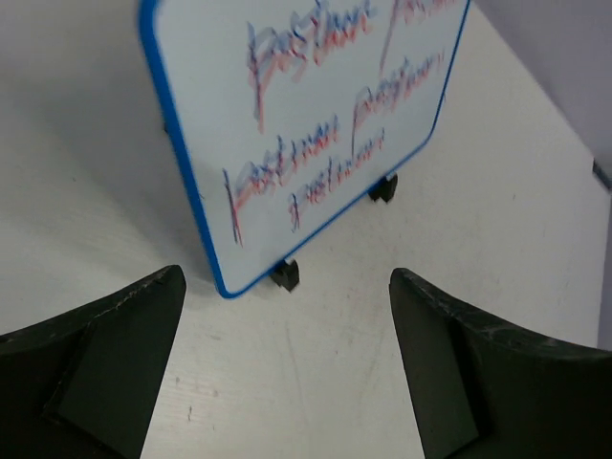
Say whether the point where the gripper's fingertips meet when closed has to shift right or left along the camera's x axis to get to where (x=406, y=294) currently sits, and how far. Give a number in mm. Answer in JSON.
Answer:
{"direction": "right", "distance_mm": 41}

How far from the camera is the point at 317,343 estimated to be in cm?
35.4

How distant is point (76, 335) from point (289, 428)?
0.298 meters

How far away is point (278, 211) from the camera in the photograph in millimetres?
267

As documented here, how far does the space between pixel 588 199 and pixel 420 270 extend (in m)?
0.540

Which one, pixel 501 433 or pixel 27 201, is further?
pixel 27 201

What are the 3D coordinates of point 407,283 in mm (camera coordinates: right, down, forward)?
(36, 17, 125)

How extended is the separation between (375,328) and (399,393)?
0.280ft

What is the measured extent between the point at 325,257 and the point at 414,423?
0.232 metres

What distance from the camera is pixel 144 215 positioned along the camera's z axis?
0.271m

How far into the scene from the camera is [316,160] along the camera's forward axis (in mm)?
270

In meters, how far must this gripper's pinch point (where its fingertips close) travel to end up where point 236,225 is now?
0.098

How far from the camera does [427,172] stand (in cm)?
45.6

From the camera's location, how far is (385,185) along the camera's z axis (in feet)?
1.223

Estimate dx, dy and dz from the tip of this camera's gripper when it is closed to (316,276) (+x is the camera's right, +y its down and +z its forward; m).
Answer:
(0.023, 0.025, 0.207)

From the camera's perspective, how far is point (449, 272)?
475mm

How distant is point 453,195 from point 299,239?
0.270m

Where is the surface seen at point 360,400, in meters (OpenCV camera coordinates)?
(0.064, 0.171, 0.383)

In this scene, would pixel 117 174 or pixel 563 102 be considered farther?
pixel 563 102

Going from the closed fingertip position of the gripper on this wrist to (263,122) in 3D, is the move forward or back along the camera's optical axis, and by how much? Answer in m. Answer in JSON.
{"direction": "forward", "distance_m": 0.060}

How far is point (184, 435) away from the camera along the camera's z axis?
28.2 centimetres

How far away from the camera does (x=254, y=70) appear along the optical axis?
186 mm

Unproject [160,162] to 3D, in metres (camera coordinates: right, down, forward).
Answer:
(-0.103, -0.053, 0.278)

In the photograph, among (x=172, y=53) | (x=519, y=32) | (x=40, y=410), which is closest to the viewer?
(x=40, y=410)

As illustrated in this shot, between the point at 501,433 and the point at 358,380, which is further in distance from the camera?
the point at 358,380

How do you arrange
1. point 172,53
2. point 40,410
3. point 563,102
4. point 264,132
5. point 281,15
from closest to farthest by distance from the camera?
1. point 40,410
2. point 172,53
3. point 281,15
4. point 264,132
5. point 563,102

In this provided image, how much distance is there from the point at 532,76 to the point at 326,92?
558mm
